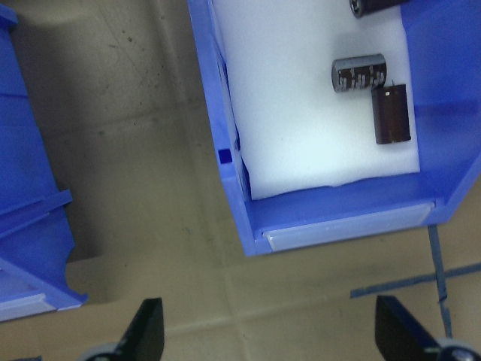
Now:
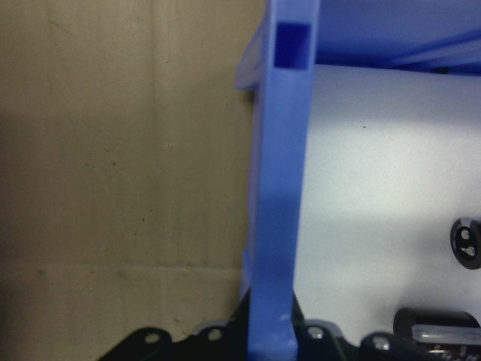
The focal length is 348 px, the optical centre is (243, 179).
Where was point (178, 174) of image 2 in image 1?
[190, 58]
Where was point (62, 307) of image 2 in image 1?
[129, 175]
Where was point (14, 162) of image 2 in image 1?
[82, 74]
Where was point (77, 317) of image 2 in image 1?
[141, 182]
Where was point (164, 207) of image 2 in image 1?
[185, 85]
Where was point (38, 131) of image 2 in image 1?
[94, 49]
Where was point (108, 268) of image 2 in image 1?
[156, 139]
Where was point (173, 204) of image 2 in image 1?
[192, 81]
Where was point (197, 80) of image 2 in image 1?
out of view
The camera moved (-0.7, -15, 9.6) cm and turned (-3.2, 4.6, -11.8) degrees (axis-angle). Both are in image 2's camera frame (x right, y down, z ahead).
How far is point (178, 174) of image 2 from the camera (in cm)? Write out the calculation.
Same point in image 1: (190, 58)
Lens distortion: small
Without the rotation = (190, 58) rotated by (3.2, -4.6, 11.8) degrees = (189, 23)
Disparity in y = 23 - 174 = -151 px
Pixels from centre = 23 - 179 = -156 px
Depth = (focal length * move down - pixels from centre * move ahead) / disparity = (348 * (-15) - (-156) * 9.6) / (-151) = (-5220 - (-1497.6)) / (-151) = -3722.4 / (-151) = 24.7 cm
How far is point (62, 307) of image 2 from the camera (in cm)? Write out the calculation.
Same point in image 1: (129, 175)
Lens distortion: small
Without the rotation = (129, 175) rotated by (3.2, -4.6, 11.8) degrees = (102, 128)
Disparity in y = 128 - 307 = -179 px
Pixels from centre = 128 - 179 = -51 px
Depth = (focal length * move down - pixels from centre * move ahead) / disparity = (348 * (-15) - (-51) * 9.6) / (-179) = (-5220 - (-489.6)) / (-179) = -4730.4 / (-179) = 26.4 cm
